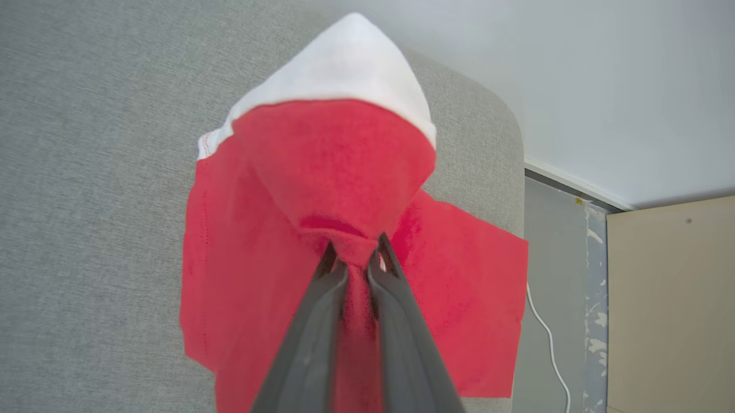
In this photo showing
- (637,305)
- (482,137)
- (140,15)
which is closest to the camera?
(140,15)

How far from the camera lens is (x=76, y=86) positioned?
0.175 m

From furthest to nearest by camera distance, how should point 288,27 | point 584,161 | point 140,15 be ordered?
point 584,161, point 288,27, point 140,15

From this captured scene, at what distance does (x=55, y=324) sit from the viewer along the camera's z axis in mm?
158

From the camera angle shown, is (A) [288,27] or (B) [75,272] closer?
(B) [75,272]

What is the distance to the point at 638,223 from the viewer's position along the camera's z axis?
0.804 meters

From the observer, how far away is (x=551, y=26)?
37.4 cm

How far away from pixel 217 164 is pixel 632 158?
0.805 meters

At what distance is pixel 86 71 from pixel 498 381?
40.2cm

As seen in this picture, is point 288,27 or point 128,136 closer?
point 128,136

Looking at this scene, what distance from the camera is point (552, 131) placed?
573mm

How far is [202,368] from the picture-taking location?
0.182 metres

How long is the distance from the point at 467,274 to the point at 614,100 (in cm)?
48.1

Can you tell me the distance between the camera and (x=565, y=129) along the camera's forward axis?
559 millimetres

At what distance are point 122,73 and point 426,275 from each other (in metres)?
0.271

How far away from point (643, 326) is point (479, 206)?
0.824m

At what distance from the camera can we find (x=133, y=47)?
19.2cm

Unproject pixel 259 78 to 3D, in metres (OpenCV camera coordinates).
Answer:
(-0.086, -0.120, 0.221)

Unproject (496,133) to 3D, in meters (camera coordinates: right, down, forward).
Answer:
(0.149, -0.110, 0.322)

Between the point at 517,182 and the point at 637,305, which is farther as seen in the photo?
the point at 637,305

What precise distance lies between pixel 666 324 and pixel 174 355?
1.032m

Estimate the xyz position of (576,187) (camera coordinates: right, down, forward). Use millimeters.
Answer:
(574, -113, 758)

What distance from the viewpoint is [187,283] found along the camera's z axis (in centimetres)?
18.3
